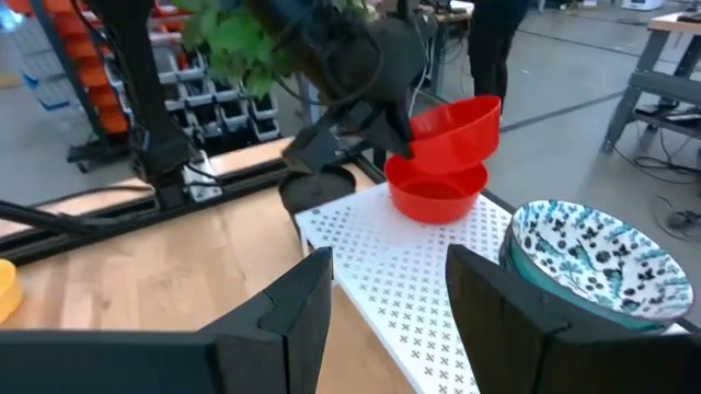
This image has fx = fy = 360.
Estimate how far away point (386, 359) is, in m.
0.419
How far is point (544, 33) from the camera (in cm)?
443.8
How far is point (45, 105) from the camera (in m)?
2.293
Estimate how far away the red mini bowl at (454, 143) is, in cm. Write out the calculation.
True size ≈ 8.6 cm
Opposite edges: (411, 148), (498, 126)
Apparent size = √((498 − 411)² + (148 − 126)²) = 90 px
Depth = focal length × true size ÷ apparent size = 360 × 8.6 ÷ 90 = 34.4 cm
